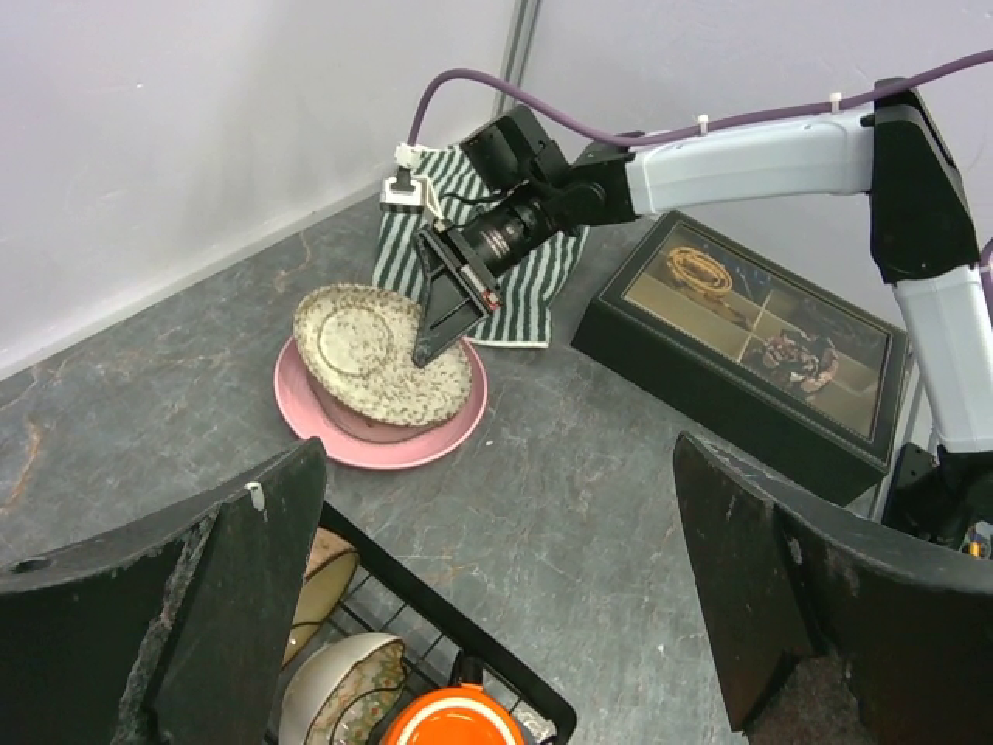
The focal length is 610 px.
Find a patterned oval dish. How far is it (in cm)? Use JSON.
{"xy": [352, 329], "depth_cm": 55.6}
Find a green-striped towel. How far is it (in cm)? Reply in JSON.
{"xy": [522, 325], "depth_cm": 67.0}
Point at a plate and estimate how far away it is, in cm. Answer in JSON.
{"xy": [301, 410], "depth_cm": 54.4}
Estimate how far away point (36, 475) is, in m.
0.477
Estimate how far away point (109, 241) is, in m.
0.562
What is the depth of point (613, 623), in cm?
50.5
